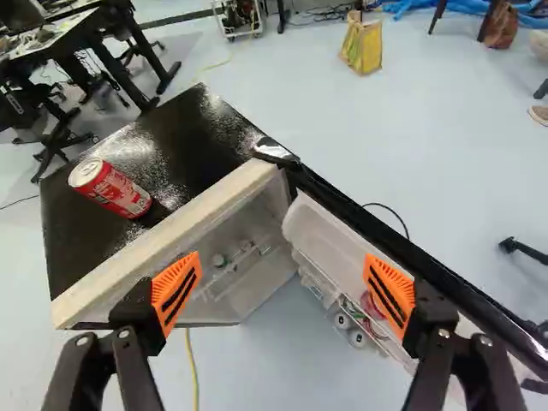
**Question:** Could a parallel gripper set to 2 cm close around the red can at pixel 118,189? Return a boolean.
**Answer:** false

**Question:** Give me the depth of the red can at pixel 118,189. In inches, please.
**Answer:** Estimated at 12.3 in.

